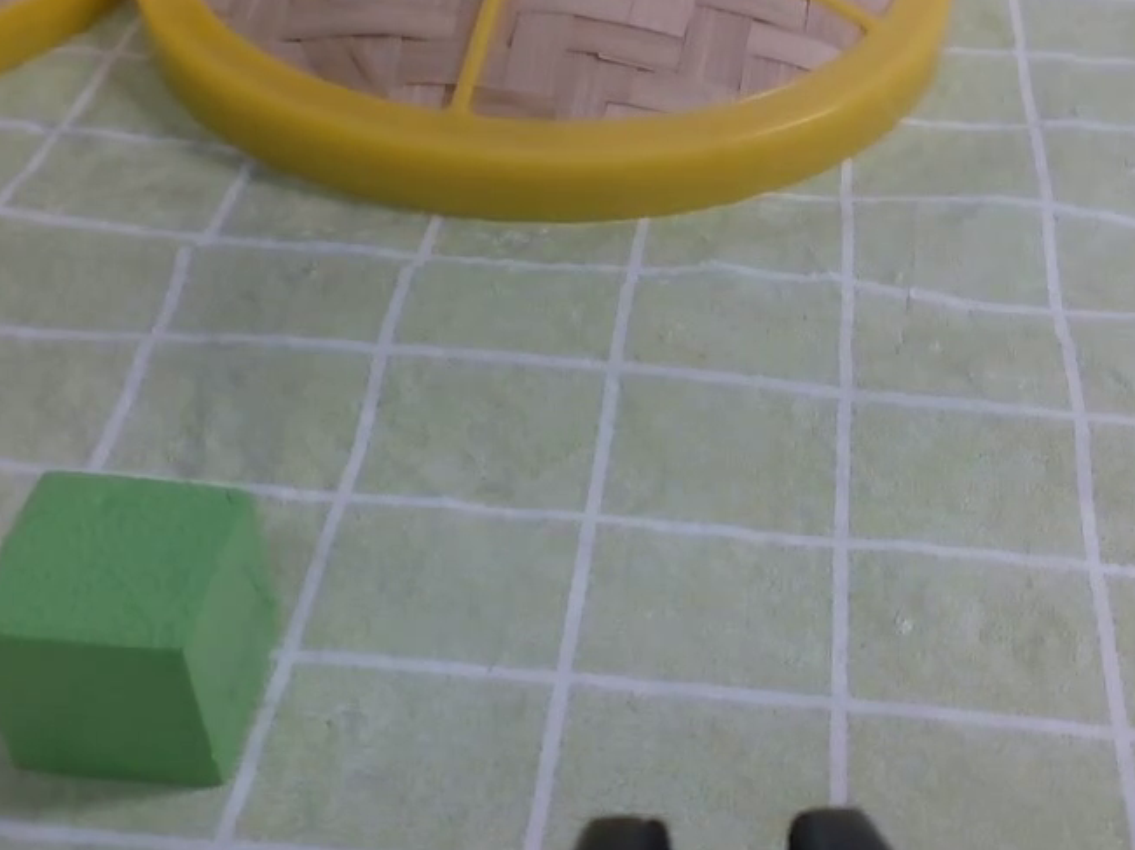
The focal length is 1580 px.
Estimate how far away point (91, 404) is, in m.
0.321
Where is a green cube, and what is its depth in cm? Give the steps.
Pixel: (121, 622)
Endpoints: (106, 779), (134, 478)
Size in the image = sqrt((134 - 106)^2 + (779 - 478)^2) = 302 px
True size ≈ 4.8 cm
Depth = focal length * true size / size in the image = 1580 * 4.8 / 302 = 25.1 cm
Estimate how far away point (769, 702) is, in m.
0.273
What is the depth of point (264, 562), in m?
0.267
